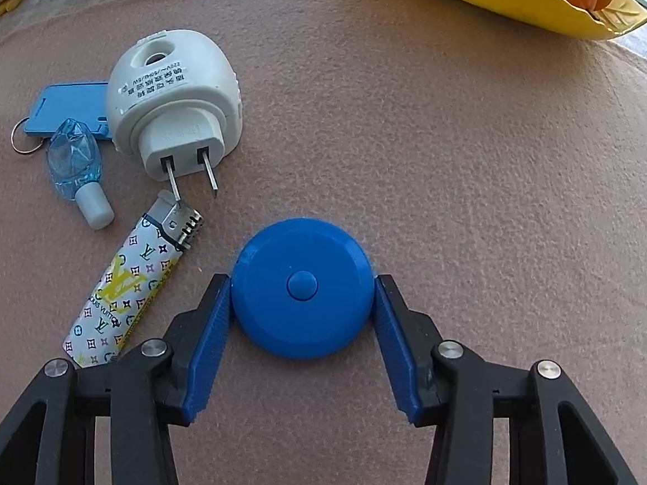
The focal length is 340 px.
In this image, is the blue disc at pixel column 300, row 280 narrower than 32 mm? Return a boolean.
False
